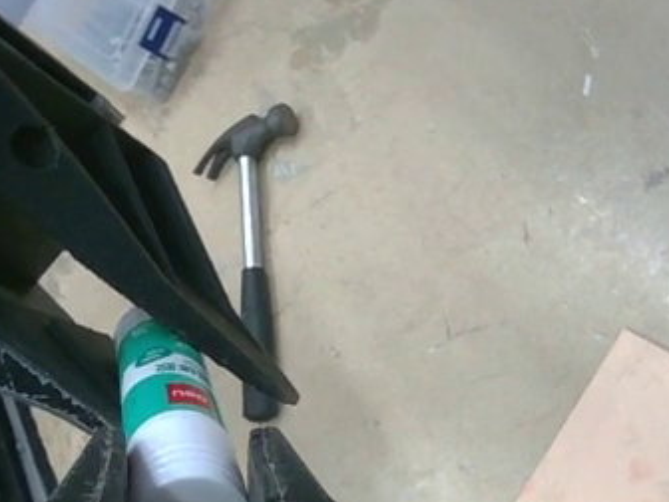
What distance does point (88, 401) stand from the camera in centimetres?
17.9

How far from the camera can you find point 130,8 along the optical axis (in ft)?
1.74

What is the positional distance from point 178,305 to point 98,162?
0.04 metres

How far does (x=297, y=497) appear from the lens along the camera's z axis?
0.386 feet

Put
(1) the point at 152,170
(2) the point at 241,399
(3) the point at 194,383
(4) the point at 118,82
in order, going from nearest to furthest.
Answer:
(3) the point at 194,383
(1) the point at 152,170
(2) the point at 241,399
(4) the point at 118,82

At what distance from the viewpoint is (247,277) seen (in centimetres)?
45.9

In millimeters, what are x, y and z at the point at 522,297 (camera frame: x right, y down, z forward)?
(77, 21, 379)

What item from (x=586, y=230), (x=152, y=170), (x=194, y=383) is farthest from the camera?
(x=586, y=230)

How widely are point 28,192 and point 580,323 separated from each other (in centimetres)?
25.4

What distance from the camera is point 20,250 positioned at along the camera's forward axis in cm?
21.1

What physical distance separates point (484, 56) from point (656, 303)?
0.14 m

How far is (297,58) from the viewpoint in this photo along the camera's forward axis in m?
0.49

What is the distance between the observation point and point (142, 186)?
21.2 cm

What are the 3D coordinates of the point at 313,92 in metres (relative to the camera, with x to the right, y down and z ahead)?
(-0.013, -0.084, 0.480)

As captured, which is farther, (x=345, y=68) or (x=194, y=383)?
(x=345, y=68)

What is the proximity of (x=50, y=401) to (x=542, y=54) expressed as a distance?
29.5 centimetres

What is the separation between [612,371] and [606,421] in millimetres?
19

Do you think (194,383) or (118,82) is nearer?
(194,383)

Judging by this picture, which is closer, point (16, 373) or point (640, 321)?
point (16, 373)

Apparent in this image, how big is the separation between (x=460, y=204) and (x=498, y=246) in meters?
0.03

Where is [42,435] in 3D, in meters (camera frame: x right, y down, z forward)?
(-0.197, 0.123, 0.554)

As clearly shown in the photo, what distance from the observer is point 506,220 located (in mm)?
393

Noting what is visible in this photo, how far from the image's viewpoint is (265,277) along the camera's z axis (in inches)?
18.10
